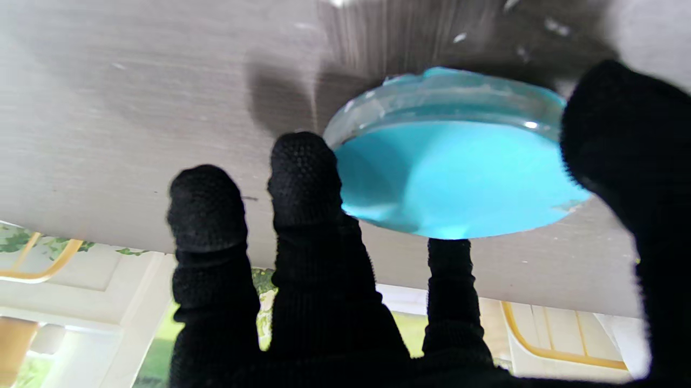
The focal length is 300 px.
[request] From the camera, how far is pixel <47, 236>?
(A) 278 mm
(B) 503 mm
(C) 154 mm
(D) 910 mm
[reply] B
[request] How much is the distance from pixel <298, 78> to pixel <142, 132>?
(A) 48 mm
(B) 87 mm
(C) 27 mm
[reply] B
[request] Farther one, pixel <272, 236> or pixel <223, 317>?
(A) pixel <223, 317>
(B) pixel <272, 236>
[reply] B
